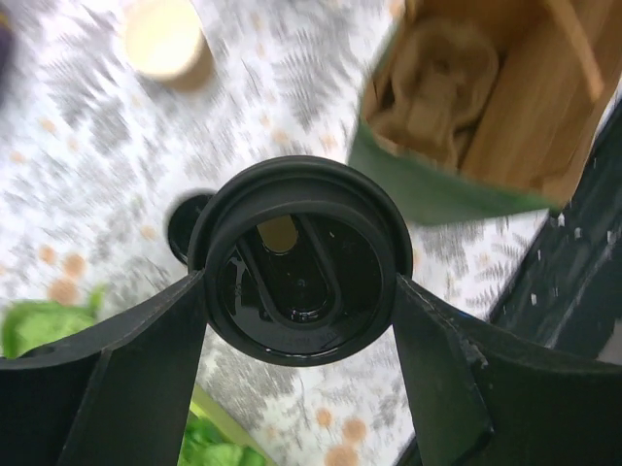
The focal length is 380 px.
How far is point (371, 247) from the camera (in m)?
0.13
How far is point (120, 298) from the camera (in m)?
0.48
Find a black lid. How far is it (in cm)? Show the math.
Position in the image: (299, 254)
Edges: (206, 308), (399, 212)
Size in pixels = √((399 - 206)² + (308 - 212)²) = 216 px
Real size ≈ 8.0 cm
Distance from the camera = focal length × real size / size in pixels = 380 × 8.0 / 216 = 14.1 cm
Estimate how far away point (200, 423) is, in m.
0.37
